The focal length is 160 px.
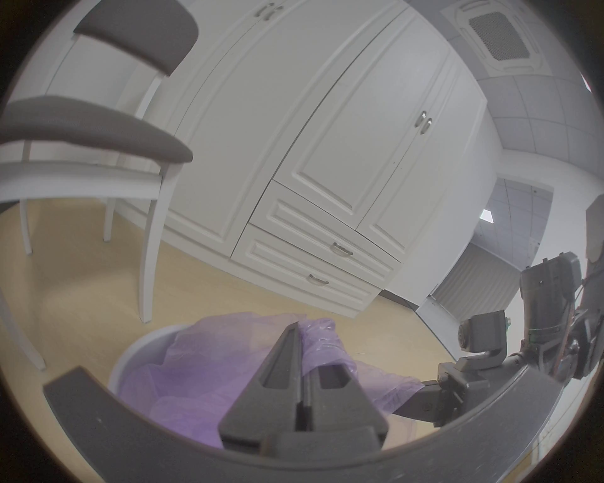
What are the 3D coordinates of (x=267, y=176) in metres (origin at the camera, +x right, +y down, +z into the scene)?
(-0.121, -0.231, 0.542)

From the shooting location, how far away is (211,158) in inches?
19.05

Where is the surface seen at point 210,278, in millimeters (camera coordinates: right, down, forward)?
(-364, 145, 595)

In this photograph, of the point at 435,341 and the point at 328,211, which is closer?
the point at 328,211

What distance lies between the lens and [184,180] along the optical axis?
494 mm

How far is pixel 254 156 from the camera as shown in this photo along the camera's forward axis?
50.7cm

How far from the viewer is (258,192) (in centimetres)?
55.9

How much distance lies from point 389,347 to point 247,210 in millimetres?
1120

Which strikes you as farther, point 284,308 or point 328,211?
point 284,308

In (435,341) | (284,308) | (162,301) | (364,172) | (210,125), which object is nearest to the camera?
(162,301)

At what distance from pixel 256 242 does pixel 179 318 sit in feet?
1.246

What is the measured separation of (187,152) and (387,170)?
67.7cm

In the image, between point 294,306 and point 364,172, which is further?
point 294,306

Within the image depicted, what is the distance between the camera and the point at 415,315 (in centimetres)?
178.9

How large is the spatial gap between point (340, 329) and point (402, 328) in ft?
2.910

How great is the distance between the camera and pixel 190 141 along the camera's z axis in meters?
0.445

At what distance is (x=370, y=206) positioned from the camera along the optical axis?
2.119ft

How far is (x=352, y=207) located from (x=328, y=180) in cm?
14.7

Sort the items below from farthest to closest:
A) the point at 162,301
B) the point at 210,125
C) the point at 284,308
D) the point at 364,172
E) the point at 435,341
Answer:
the point at 435,341 → the point at 284,308 → the point at 364,172 → the point at 210,125 → the point at 162,301

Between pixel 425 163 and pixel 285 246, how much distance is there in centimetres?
74.8

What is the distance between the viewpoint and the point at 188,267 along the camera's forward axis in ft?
1.847

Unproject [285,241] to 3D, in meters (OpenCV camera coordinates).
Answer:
(-0.064, -0.005, 0.650)

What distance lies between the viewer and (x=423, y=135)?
543mm
